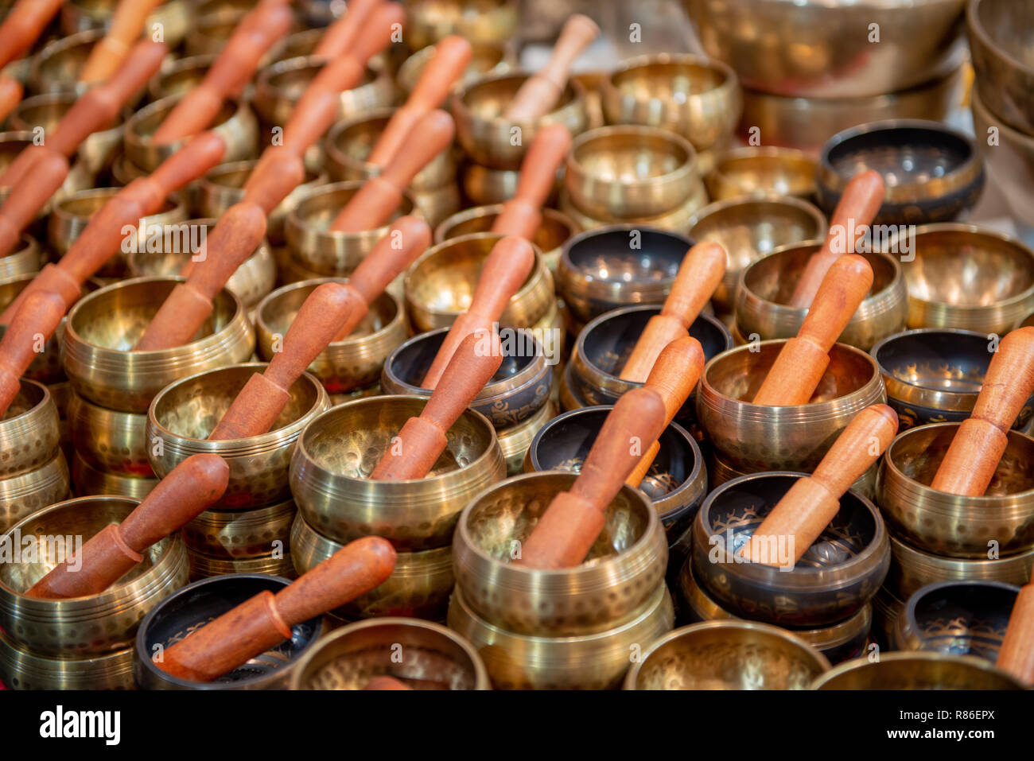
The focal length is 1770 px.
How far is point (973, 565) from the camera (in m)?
0.83
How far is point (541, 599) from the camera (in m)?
0.77
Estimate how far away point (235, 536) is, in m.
0.91
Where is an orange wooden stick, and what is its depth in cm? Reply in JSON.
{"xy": [278, 611], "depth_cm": 80.2}
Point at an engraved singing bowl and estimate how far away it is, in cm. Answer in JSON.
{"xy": [388, 502], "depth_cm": 82.3}
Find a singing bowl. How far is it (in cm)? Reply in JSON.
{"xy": [562, 651], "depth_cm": 77.9}
